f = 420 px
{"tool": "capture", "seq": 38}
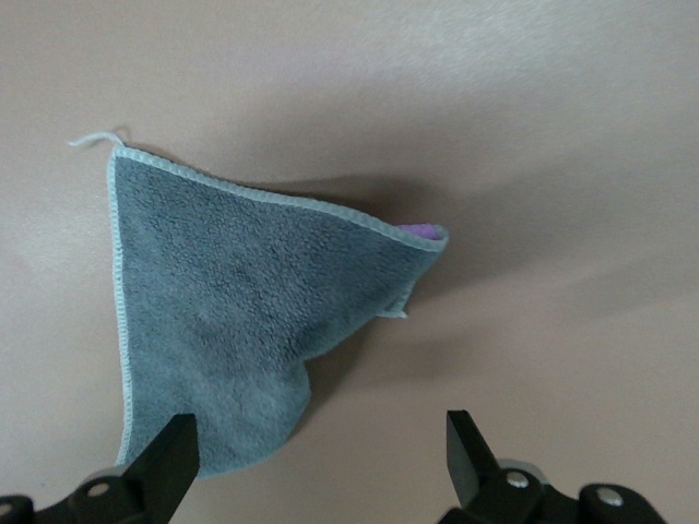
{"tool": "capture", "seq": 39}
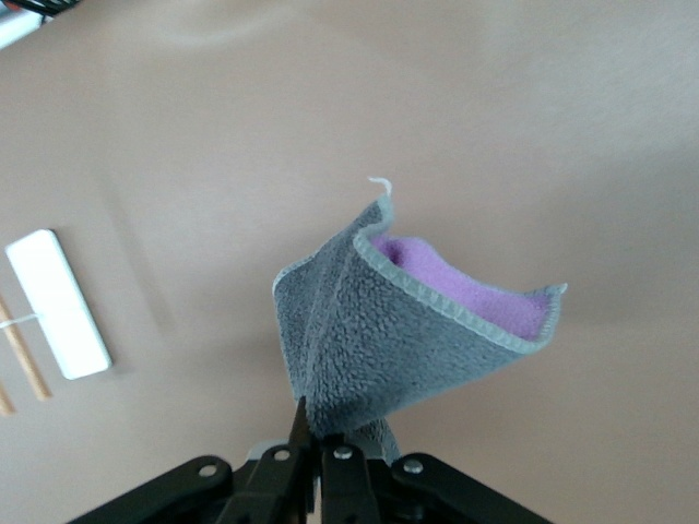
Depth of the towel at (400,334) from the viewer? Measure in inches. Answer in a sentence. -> In this image, the depth of the towel at (400,334) is roughly 4.8 inches.
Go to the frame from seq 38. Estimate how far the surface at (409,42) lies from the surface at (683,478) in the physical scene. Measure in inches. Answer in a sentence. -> The segment joining the surface at (683,478) and the surface at (409,42) has a length of 10.2 inches.
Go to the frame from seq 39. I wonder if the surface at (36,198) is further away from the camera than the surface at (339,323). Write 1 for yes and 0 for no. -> 1
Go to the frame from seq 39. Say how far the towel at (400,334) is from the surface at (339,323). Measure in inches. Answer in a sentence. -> Going straight from the towel at (400,334) to the surface at (339,323) covers 0.7 inches.
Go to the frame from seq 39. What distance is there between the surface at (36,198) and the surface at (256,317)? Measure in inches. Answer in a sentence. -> Going straight from the surface at (36,198) to the surface at (256,317) covers 15.9 inches.
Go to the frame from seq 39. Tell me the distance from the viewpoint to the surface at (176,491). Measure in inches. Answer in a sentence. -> The camera depth at the surface at (176,491) is 3.9 inches.
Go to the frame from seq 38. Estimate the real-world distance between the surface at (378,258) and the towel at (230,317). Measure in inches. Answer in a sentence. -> Between the surface at (378,258) and the towel at (230,317), the distance is 3.1 inches.
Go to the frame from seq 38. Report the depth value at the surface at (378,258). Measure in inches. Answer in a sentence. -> Seen from the camera, the surface at (378,258) lies at a depth of 6.9 inches.
